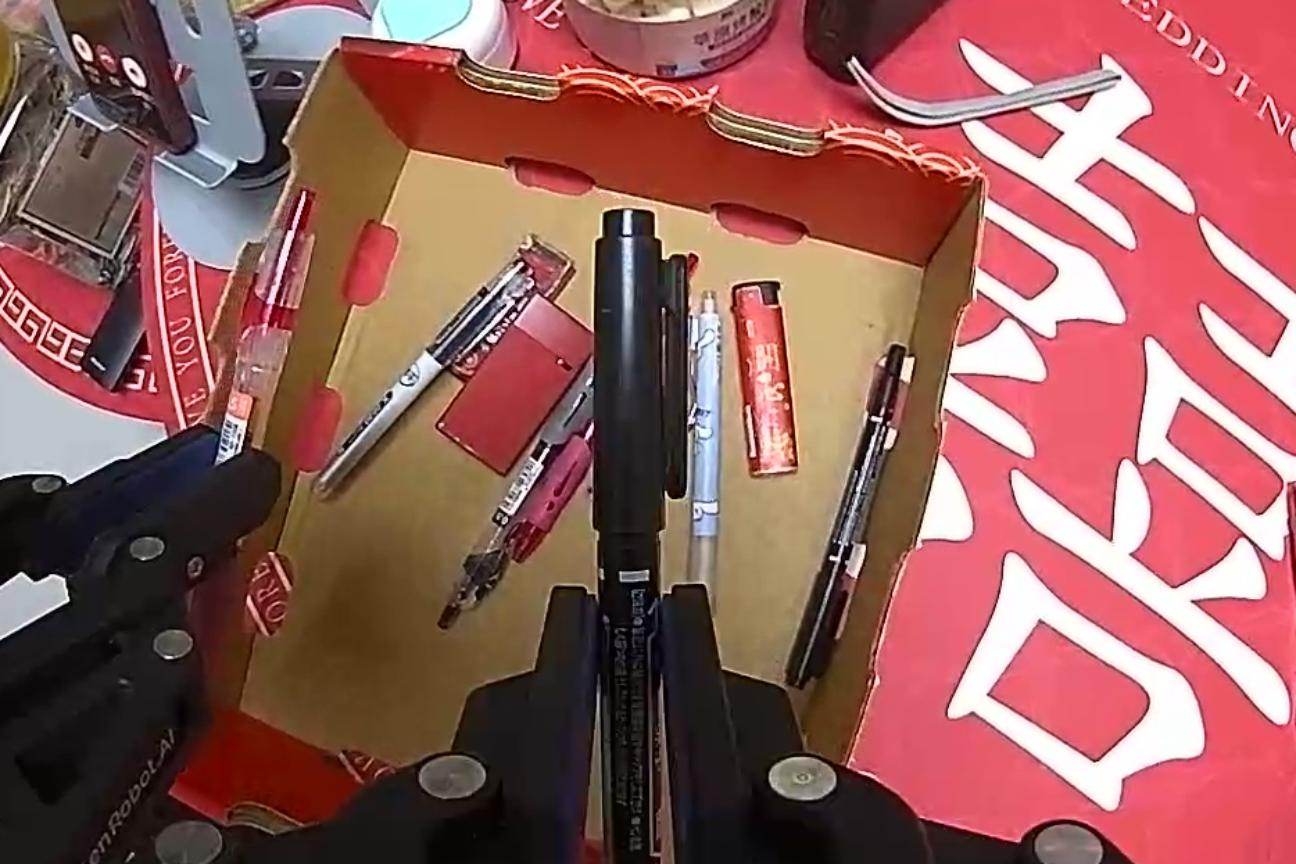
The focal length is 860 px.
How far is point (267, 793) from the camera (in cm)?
27.6
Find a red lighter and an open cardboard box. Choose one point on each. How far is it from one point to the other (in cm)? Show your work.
Red lighter: pixel (765, 379), depth ~ 32.8 cm
Open cardboard box: pixel (940, 330), depth ~ 28.3 cm
Offset across the image ~ 5.8 cm
Depth offset = 32.8 - 28.3 = 4.5 cm
Distance = sqrt(offset across the image**2 + depth offset**2) = sqrt(5.8**2 + 4.5**2) = 7.3 cm
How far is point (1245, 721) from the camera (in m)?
0.286
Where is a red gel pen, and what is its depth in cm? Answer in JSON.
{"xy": [269, 330], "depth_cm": 18.2}
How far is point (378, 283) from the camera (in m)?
0.366
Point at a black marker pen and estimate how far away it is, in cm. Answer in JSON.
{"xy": [626, 497], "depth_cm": 11.9}
